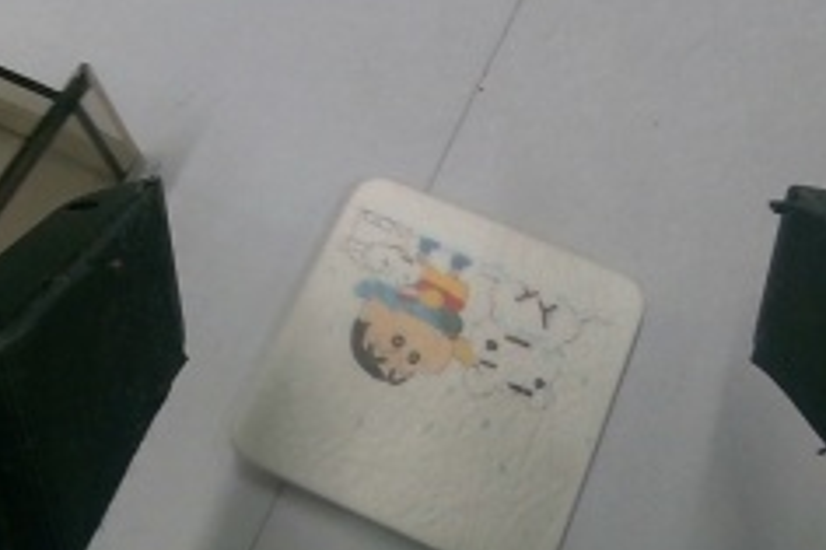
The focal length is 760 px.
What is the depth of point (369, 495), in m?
0.124
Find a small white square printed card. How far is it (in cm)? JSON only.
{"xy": [439, 376], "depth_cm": 13.0}
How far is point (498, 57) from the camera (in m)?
0.160
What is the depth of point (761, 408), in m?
0.136
